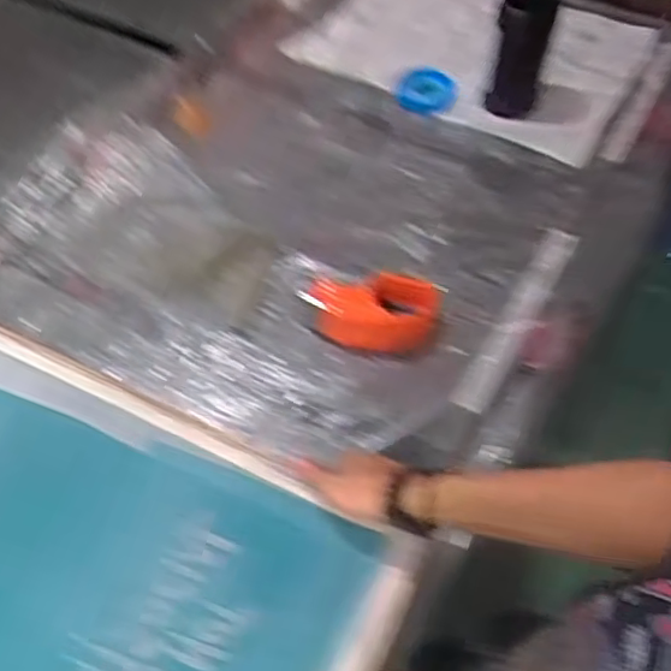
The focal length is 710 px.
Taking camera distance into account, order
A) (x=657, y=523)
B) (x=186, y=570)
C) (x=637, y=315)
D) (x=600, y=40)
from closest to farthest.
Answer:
(x=657, y=523), (x=186, y=570), (x=600, y=40), (x=637, y=315)

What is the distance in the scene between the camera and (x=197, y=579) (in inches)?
26.87

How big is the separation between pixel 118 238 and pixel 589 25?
2.851ft

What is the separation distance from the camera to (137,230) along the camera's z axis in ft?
3.315

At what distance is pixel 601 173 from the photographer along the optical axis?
106.5 cm

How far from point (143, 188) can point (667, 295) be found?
4.916 feet

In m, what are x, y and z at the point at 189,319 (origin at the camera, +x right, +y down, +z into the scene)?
(-0.193, -0.021, 0.934)

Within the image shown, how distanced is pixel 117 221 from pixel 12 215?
0.493 ft

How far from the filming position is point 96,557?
0.748m

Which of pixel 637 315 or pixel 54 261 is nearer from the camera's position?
pixel 54 261

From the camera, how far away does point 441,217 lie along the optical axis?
1030 millimetres

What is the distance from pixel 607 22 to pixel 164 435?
1051 mm

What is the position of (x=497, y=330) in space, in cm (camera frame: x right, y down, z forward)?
(20.2, -0.6, 89.7)

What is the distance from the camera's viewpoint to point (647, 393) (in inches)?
77.64

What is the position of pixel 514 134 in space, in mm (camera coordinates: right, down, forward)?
(276, -311, 1123)

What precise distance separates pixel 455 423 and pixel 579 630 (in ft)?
1.408

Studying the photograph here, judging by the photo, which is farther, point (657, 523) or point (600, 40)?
point (600, 40)

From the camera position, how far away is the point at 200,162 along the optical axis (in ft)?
3.505

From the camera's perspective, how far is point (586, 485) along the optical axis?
0.579 meters

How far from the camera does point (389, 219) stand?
1.034 metres

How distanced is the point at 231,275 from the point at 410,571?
1.532ft

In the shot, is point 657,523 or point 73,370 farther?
point 73,370

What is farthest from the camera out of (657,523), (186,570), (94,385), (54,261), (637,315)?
(637,315)
